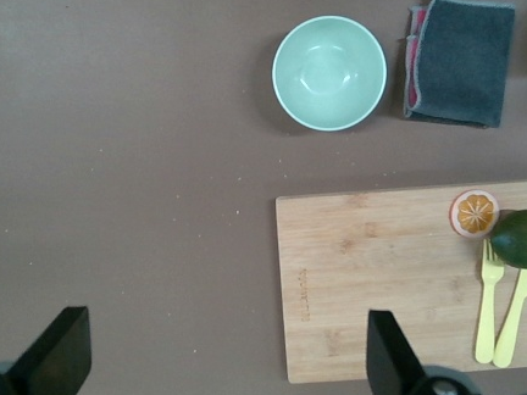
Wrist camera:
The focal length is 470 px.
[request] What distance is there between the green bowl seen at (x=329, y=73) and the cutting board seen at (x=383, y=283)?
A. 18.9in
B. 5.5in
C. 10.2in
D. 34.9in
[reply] C
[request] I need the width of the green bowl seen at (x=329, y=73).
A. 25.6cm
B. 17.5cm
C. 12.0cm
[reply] C
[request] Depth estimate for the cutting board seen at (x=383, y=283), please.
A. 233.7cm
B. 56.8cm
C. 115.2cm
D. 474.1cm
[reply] B
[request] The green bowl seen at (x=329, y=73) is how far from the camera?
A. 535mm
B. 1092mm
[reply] A
